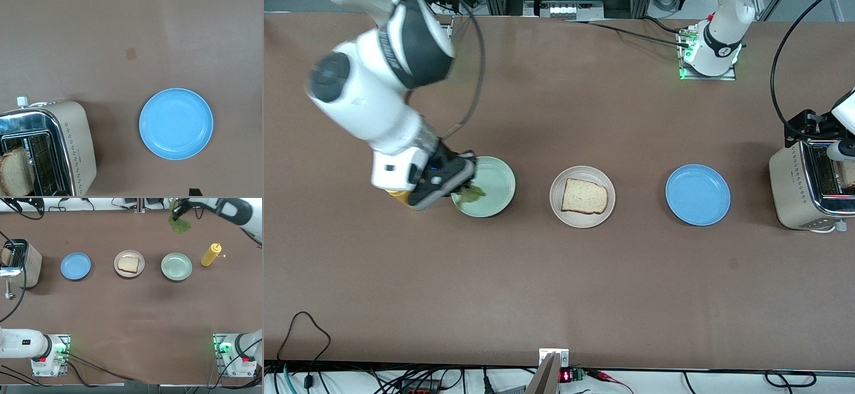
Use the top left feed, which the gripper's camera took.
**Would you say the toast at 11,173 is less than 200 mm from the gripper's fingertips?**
no

